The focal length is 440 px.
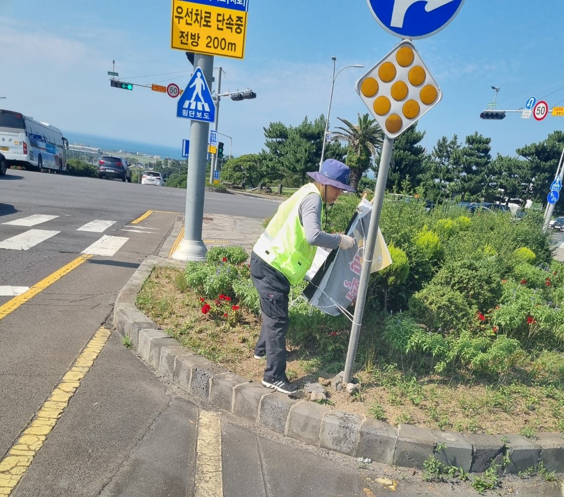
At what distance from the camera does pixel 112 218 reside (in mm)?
11156

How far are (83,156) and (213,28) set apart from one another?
237 feet

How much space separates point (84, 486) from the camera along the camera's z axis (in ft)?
7.87

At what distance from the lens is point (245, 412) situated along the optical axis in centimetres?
328

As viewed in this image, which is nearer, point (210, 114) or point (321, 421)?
point (321, 421)

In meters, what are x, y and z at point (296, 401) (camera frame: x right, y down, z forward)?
(0.11, 1.12, 3.22)

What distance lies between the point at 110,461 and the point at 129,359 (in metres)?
1.44

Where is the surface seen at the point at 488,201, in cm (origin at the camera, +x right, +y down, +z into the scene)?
(2145, -493, 4575)

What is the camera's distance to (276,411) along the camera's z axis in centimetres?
316

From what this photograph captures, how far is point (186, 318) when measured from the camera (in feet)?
15.2

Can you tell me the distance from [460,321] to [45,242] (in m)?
6.86

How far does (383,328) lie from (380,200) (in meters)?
1.68

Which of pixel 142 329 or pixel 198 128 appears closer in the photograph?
pixel 142 329

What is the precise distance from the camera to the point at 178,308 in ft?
16.0

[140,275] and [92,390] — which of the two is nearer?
[92,390]

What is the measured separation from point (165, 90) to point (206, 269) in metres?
25.0

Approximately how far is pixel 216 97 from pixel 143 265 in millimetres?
26876

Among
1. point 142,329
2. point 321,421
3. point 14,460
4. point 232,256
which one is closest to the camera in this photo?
point 14,460

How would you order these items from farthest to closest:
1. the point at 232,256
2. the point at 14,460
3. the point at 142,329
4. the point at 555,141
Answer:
the point at 555,141
the point at 232,256
the point at 142,329
the point at 14,460

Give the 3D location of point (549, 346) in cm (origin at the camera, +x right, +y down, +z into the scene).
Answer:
(290, 107, 477)

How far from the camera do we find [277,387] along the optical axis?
336 centimetres

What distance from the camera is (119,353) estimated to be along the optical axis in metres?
4.08

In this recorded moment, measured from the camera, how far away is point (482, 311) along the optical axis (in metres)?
4.56
